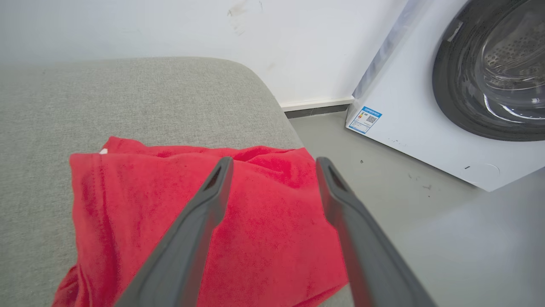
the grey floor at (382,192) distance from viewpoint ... 76.5 centimeters
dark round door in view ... 1
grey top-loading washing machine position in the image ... not in frame
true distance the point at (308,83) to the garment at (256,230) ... 65.7 centimeters
